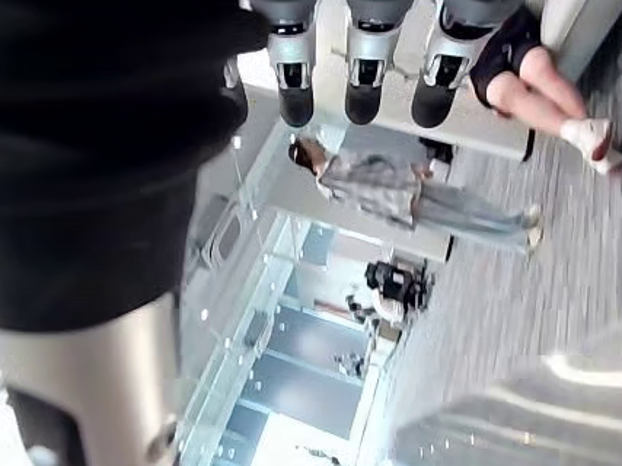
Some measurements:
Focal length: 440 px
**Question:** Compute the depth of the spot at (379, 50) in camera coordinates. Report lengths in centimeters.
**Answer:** 16.0 cm.

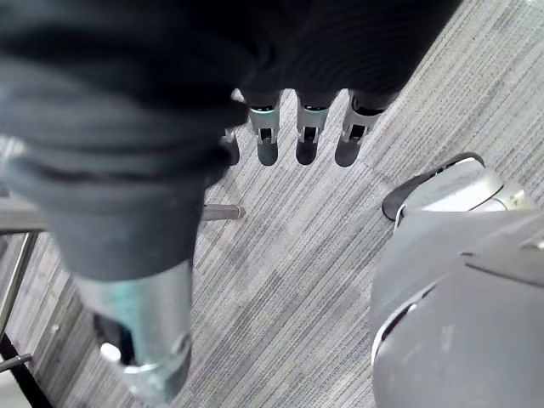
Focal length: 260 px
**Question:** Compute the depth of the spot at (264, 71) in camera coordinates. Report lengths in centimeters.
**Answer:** 7.0 cm.

